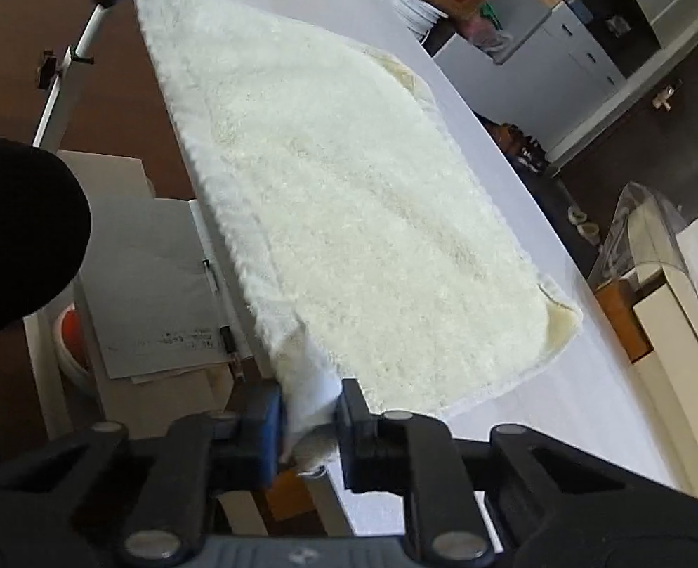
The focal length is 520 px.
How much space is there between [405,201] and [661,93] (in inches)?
141.57

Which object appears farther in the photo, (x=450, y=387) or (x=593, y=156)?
(x=593, y=156)

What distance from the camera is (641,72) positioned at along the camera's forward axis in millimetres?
2873

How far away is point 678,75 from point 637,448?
11.587 feet

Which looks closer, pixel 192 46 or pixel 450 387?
pixel 450 387

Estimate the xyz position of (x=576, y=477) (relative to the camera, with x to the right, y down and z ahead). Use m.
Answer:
(0.038, 0.032, 0.077)

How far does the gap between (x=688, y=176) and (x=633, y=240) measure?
2.978 m

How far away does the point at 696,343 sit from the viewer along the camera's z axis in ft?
1.289

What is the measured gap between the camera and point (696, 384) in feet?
1.295

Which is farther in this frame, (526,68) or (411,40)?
(526,68)

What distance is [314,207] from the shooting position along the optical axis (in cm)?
20.3

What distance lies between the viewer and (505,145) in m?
2.832

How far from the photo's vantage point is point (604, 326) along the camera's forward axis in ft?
1.407

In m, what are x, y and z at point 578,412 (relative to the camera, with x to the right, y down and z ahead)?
(0.141, 0.078, 0.292)

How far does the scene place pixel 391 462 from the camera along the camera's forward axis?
0.307 feet

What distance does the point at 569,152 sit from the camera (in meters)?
3.279

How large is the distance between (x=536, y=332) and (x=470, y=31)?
2.240 m

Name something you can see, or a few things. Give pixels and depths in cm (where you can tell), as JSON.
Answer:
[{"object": "paper", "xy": [156, 301]}, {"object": "white desk", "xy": [465, 122], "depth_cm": 47.5}, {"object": "cream towel", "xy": [338, 217], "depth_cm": 20.8}]
